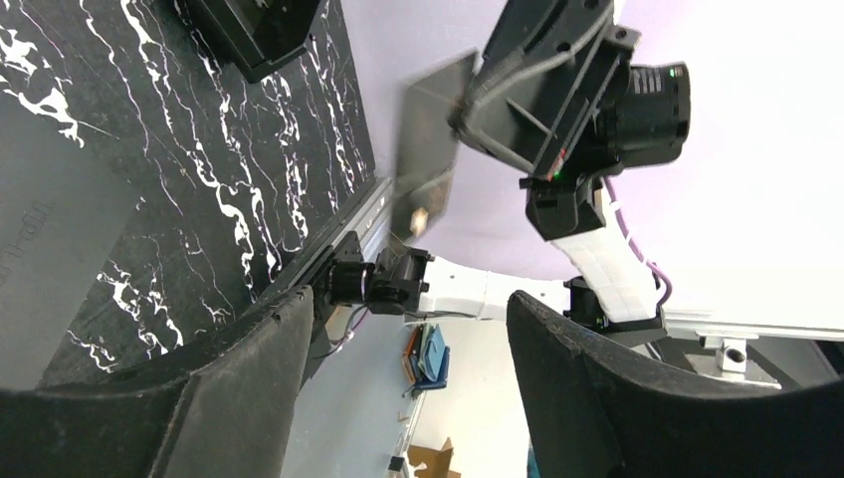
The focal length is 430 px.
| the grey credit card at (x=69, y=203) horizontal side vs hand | Left |
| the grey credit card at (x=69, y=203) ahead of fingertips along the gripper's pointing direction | 4 inches |
